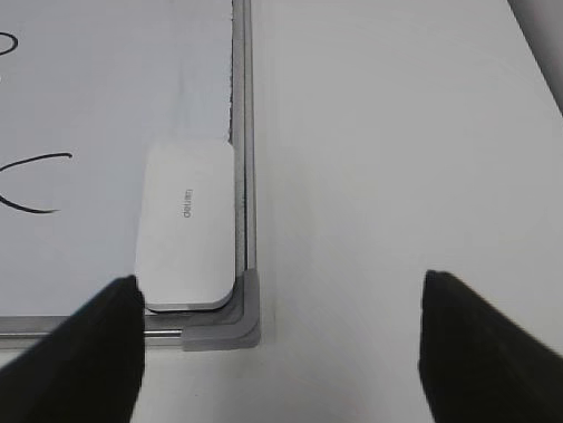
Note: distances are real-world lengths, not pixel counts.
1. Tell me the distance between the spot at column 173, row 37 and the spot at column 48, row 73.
11.1 cm
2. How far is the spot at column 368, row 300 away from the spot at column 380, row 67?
23.4 cm
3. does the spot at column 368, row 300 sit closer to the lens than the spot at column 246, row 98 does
yes
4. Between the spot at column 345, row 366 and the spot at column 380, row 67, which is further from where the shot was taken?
the spot at column 380, row 67
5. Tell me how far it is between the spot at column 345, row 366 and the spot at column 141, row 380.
23.3 cm
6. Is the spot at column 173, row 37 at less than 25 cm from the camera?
no
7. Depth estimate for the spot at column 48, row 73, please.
45.6 cm
